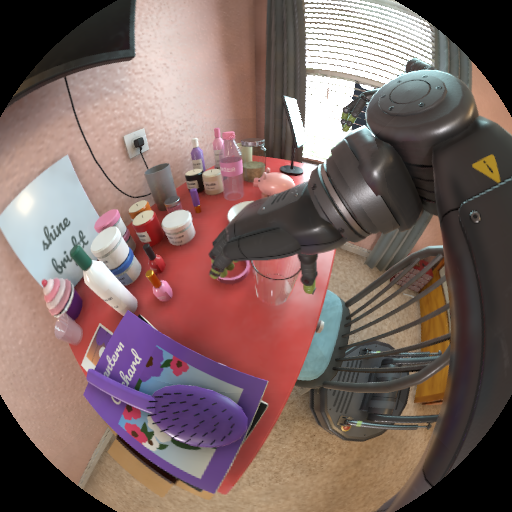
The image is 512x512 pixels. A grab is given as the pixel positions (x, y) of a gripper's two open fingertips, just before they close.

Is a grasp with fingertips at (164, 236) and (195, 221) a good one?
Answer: Yes

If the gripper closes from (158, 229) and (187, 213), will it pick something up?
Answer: No

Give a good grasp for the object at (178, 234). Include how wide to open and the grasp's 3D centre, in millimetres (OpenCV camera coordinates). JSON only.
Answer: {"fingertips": [[162, 237], [197, 222]], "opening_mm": 90, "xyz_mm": [-176, -61, 377]}

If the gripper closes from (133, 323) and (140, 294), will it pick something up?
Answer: No

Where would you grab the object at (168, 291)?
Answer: [[142, 290], [173, 277]]

